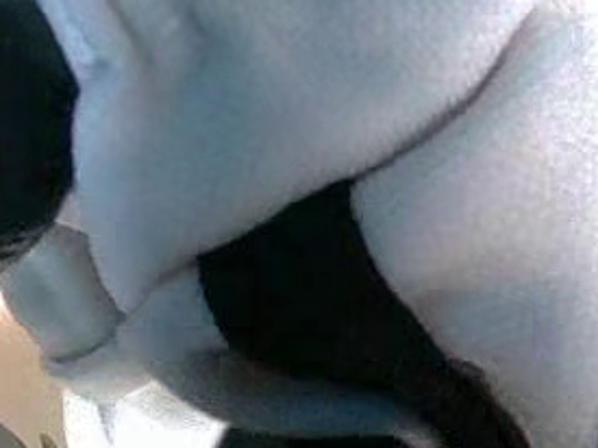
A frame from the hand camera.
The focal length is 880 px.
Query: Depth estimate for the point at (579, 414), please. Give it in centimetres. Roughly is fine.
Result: 6
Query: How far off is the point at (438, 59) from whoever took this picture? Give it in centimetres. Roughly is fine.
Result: 6
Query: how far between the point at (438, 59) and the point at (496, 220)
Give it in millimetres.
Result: 11
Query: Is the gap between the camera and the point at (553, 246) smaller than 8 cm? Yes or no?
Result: yes
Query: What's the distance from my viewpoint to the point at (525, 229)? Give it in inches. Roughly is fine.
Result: 2
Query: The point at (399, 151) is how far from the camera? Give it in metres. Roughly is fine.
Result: 0.06
